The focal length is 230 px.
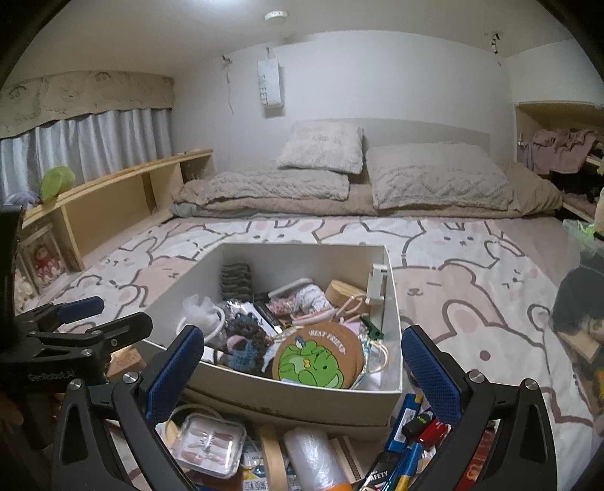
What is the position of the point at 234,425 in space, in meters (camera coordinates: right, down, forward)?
(-0.075, 0.178, 0.197)

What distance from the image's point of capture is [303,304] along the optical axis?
370mm

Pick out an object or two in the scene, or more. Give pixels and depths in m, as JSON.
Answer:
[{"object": "round frog coaster", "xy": [317, 359], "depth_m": 0.237}]

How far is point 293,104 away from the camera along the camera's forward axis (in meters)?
1.075

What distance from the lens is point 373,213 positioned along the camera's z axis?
85.0cm

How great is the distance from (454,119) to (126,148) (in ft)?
6.001

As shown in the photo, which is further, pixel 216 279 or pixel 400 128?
pixel 400 128

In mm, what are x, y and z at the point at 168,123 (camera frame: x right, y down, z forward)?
(-923, -926, 1180)

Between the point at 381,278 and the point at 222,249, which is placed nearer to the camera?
the point at 381,278

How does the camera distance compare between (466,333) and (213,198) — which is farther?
(213,198)

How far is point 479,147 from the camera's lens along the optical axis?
2.728 ft

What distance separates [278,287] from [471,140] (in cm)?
134.3

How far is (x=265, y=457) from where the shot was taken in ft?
0.528

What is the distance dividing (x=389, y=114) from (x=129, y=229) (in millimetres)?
1471

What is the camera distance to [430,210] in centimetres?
78.4

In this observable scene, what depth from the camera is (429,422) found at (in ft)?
0.592

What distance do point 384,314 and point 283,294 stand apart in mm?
181

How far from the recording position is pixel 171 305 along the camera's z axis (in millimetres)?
303
